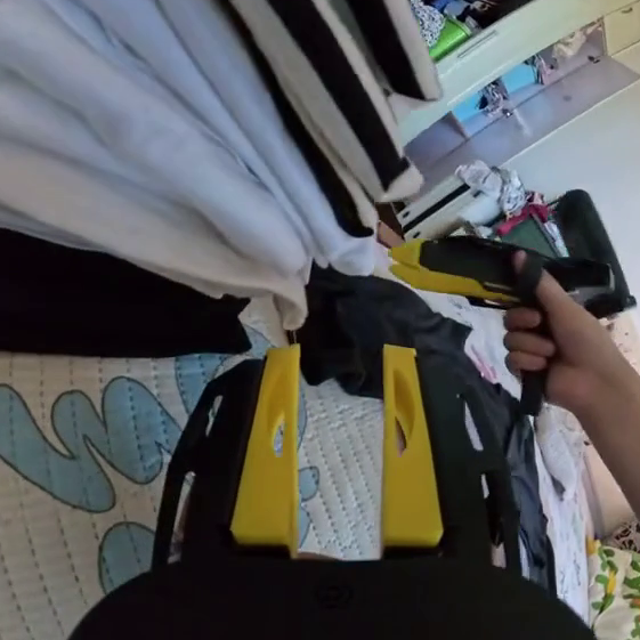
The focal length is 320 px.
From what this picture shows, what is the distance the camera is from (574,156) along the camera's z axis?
1503mm

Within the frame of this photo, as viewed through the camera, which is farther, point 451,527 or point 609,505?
point 609,505

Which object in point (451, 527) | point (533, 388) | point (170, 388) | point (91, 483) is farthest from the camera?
point (533, 388)

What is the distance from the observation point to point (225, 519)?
0.06m

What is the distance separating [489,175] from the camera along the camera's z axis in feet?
4.76

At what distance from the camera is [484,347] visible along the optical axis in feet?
2.27

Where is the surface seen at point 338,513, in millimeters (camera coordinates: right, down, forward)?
(11, 131, 193)

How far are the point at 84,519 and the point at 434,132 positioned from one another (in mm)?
2822

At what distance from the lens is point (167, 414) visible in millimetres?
155

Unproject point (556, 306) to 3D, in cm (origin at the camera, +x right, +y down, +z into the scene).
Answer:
(15.4, -1.1, 17.4)

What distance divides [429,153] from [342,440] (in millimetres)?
2599

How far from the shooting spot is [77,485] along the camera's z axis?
105mm

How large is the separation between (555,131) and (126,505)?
8.515ft

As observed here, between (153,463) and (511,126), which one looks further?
(511,126)

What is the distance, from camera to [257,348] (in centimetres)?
22.2

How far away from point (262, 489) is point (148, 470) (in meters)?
0.10

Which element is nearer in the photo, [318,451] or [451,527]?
[451,527]

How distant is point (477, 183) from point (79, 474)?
1.83 meters

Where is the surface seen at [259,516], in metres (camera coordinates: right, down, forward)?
(-0.014, 0.043, 0.062)

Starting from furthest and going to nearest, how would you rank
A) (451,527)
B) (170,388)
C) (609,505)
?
(609,505) → (170,388) → (451,527)

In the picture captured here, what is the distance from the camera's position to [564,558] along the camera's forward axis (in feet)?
1.67

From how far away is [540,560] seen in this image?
32.8 centimetres

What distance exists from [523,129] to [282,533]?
2605mm
